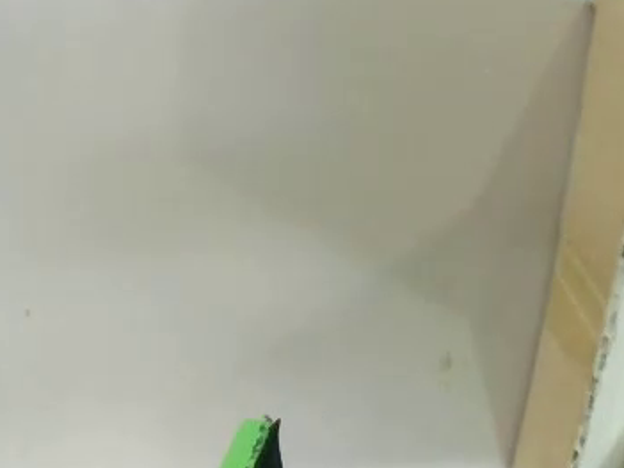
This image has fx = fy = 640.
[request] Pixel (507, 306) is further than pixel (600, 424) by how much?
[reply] Approximately 18 centimeters
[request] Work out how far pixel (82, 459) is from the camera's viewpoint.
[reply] Approximately 29 centimeters
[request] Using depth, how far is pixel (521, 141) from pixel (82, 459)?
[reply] Approximately 25 centimeters
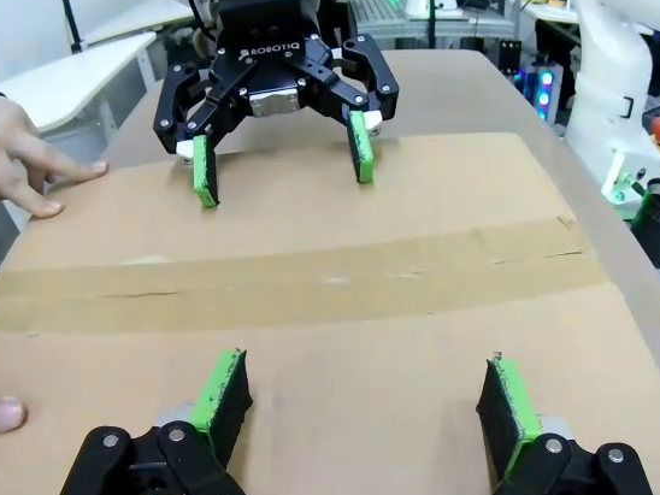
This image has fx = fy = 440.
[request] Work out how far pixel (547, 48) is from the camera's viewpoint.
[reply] Approximately 185 centimeters
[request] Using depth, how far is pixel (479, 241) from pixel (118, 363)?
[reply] Approximately 18 centimeters
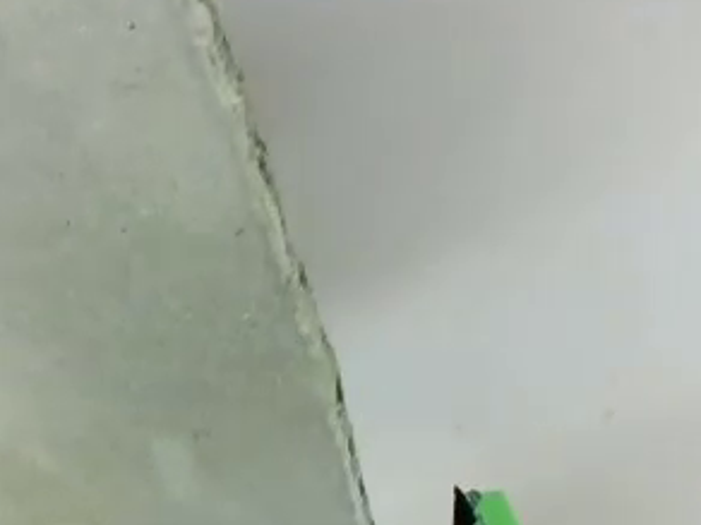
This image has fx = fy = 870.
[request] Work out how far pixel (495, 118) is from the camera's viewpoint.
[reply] Approximately 29 centimeters
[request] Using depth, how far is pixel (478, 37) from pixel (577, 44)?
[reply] Approximately 4 centimeters
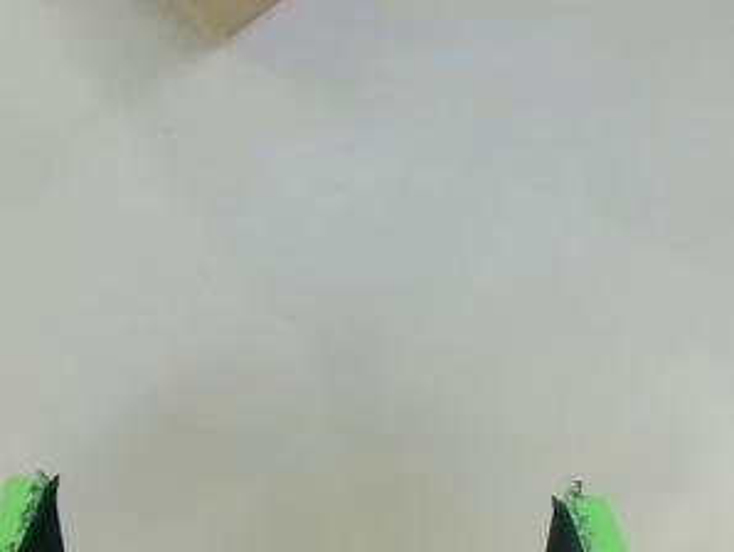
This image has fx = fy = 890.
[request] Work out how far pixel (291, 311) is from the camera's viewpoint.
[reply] Approximately 36 centimeters
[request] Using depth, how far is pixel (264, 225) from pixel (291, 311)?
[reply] Approximately 4 centimeters
